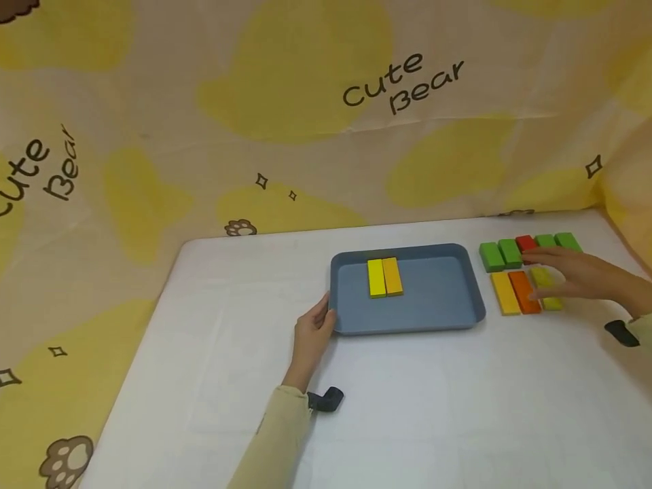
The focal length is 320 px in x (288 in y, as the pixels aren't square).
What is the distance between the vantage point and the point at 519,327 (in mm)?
533

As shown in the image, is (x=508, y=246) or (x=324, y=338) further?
(x=508, y=246)

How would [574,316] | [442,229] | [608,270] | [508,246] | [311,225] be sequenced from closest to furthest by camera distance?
1. [608,270]
2. [574,316]
3. [508,246]
4. [442,229]
5. [311,225]

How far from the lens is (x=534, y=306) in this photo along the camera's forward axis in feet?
1.77

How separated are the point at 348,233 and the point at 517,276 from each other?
1.199 feet

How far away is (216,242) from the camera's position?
801 millimetres

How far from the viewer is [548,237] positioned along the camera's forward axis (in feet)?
1.98

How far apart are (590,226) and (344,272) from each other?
0.51 m

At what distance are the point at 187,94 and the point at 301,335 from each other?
1.494ft

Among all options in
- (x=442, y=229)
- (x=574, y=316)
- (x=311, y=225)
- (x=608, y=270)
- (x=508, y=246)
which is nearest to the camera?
(x=608, y=270)

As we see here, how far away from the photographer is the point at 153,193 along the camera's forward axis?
66.1cm

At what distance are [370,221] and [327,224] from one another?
101 mm

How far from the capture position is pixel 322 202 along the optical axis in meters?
0.69

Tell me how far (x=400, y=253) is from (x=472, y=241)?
15.0cm

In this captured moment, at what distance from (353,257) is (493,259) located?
277 mm

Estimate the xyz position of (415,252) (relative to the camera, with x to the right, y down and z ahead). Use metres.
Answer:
(0.187, 0.020, 0.657)

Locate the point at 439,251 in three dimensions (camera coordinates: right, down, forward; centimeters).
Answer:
(23.5, 1.5, 64.5)

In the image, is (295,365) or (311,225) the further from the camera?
(311,225)

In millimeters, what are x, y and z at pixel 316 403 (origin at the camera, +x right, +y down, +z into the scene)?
(-13, 267, 490)

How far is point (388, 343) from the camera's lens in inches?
22.22

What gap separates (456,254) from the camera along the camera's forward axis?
62.8 cm

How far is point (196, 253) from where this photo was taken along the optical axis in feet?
2.60

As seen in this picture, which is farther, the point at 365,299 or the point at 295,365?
the point at 365,299
